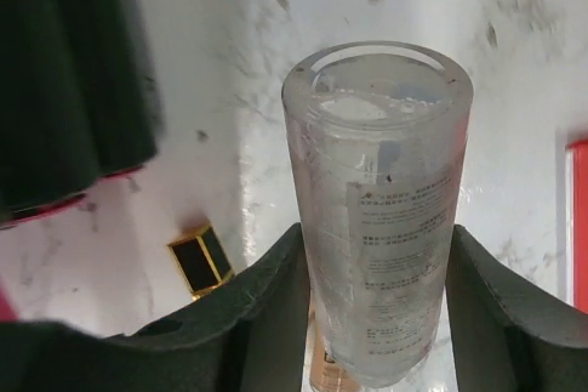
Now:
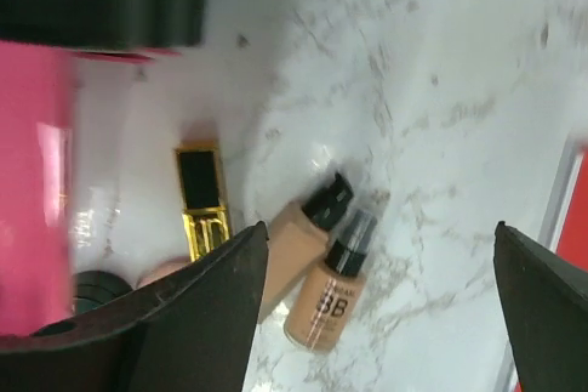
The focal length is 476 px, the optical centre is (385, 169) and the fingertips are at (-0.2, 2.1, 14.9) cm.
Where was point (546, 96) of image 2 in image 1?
[515, 97]
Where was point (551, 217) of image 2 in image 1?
[561, 221]
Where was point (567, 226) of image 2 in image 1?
[578, 227]
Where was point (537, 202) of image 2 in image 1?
[543, 207]
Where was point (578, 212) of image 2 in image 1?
[586, 211]
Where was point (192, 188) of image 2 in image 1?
[192, 273]
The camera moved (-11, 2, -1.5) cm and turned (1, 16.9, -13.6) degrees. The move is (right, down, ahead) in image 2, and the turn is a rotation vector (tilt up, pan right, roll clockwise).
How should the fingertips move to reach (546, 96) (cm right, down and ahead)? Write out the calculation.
In image 1: (515, 97)
Lens distortion: small
Without the rotation = (515, 97) rotated by (-1, -16.9, 13.6) degrees = (384, 123)
Parallax in x = 384 - 546 = -162 px
Pixels from centre = 384 - 385 = -1 px
Depth = (focal length × move right - pixels from centre × move ahead) / parallax = (476 × (-11) - (-1) × (-1.5)) / (-162) = (-5236 - 1.5) / (-162) = -5237.5 / (-162) = 32.3 cm
Right of the camera = (x - centre x) × depth / focal length = (546 - 385) × 32.3 / 476 = 10.9 cm
Down from the camera = (y - centre y) × depth / focal length = (96 - 169) × 32.3 / 476 = -5.0 cm
Offset = (right, down, depth) - fingertips = (10.9, -5.0, 32.3) - (-0.2, 2.1, 14.9) = (11.1, -7.1, 17.4) cm
Between the fingers? no
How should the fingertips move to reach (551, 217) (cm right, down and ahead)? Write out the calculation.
In image 1: (561, 221)
Lens distortion: small
Without the rotation = (561, 221) rotated by (-1, -16.9, 13.6) degrees = (398, 248)
Parallax in x = 398 - 551 = -153 px
Pixels from centre = 398 - 385 = 13 px
Depth = (focal length × move right - pixels from centre × move ahead) / parallax = (476 × (-11) - 13 × (-1.5)) / (-153) = (-5236 - (-19.5)) / (-153) = -5216.5 / (-153) = 34.1 cm
Right of the camera = (x - centre x) × depth / focal length = (551 - 385) × 34.1 / 476 = 11.9 cm
Down from the camera = (y - centre y) × depth / focal length = (217 - 169) × 34.1 / 476 = 3.4 cm
Offset = (right, down, depth) - fingertips = (11.9, 3.4, 34.1) - (-0.2, 2.1, 14.9) = (12.1, 1.3, 19.2) cm
Between the fingers? no
